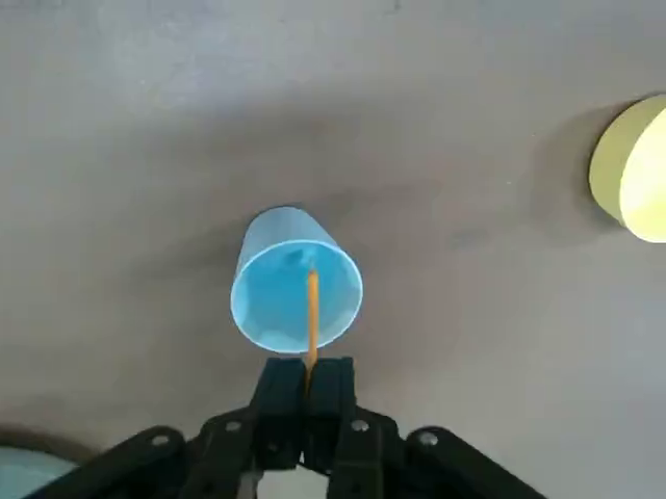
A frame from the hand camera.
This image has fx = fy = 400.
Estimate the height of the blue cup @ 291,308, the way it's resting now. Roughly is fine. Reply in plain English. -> Its top is 3 in up.
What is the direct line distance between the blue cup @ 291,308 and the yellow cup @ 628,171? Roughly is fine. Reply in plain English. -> Roughly 10 in in a straight line.
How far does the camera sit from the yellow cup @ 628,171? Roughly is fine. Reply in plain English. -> Roughly 11 in.
